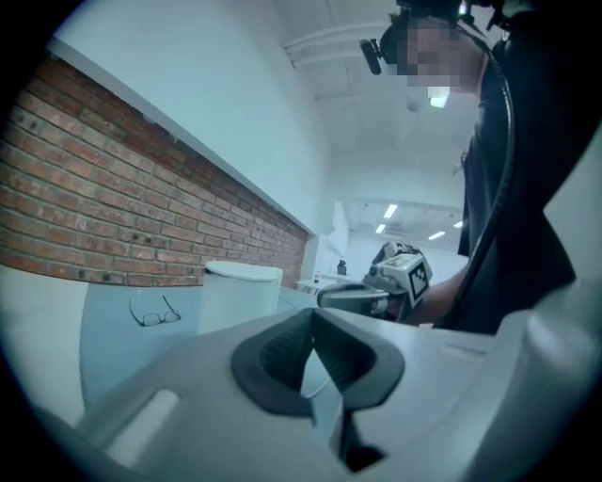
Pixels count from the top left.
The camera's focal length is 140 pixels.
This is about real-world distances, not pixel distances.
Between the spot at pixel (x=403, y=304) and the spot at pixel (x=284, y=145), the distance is 1.29 m.
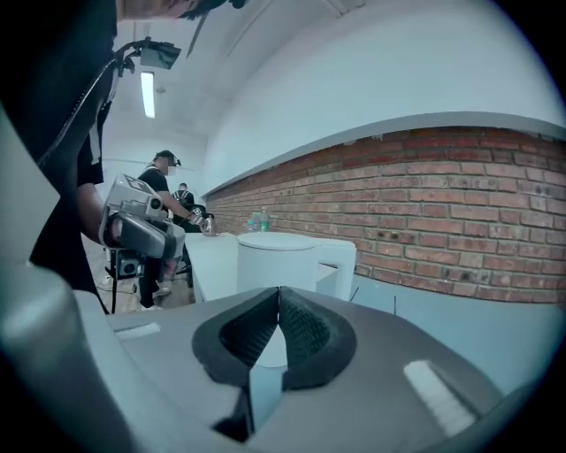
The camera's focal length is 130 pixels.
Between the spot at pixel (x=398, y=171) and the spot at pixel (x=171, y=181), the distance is 3.98 m.
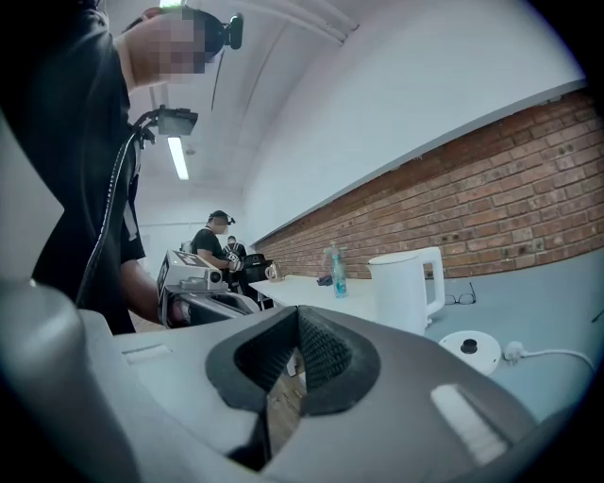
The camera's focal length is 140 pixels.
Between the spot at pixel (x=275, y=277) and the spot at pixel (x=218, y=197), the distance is 3.04 m.
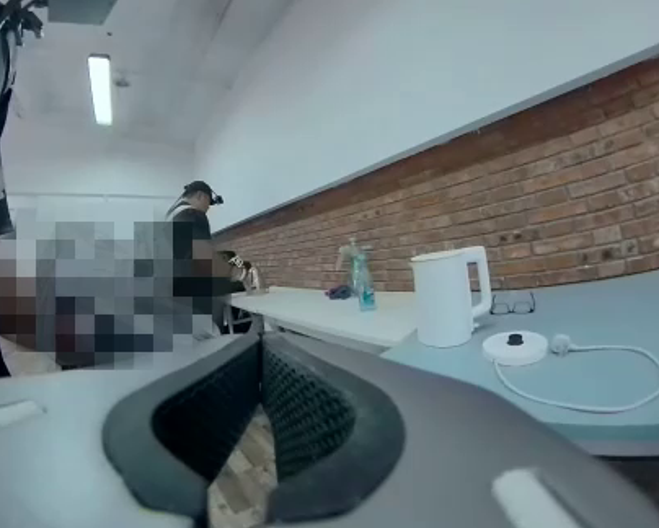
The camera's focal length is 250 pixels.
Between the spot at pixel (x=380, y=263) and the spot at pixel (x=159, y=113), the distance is 3.36 m.
